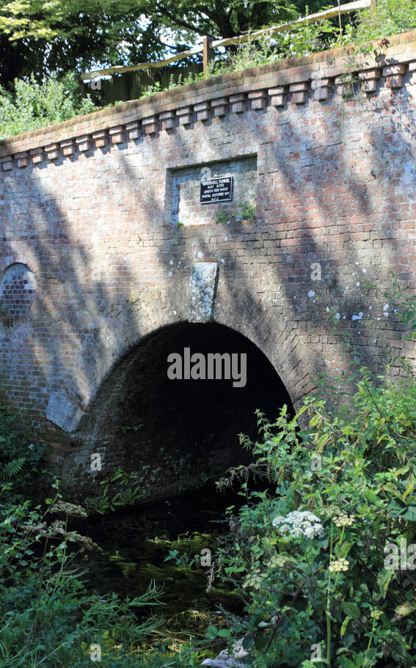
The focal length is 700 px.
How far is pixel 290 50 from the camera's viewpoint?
23.6 ft

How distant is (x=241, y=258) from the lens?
7.24 metres

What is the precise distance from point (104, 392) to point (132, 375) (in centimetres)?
43

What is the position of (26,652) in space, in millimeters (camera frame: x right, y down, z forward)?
(-953, 1662, 3495)

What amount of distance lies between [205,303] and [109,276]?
5.72 feet

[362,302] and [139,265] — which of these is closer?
[362,302]

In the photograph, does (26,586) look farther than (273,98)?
No

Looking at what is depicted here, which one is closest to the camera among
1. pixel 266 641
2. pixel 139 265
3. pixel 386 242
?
pixel 266 641

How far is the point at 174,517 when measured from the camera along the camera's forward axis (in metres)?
9.47

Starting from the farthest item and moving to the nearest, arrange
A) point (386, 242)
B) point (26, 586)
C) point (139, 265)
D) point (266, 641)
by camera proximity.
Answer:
point (139, 265) → point (386, 242) → point (26, 586) → point (266, 641)

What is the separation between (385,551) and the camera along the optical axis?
2446 mm

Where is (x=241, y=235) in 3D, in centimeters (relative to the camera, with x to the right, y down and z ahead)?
(34, -100, 726)

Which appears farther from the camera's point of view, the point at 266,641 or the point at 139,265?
the point at 139,265

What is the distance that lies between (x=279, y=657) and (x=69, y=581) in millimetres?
2792

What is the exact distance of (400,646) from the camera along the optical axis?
2.30 metres

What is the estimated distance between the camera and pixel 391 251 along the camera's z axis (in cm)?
600

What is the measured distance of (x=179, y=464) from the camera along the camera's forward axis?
35.0ft

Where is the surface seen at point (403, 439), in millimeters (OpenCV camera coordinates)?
(773, 419, 2727)

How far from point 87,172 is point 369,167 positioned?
4.06 metres

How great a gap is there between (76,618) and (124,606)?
69 centimetres

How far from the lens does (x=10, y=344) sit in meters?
10.1

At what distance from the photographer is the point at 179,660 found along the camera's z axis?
4539mm

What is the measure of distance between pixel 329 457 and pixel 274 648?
0.95m
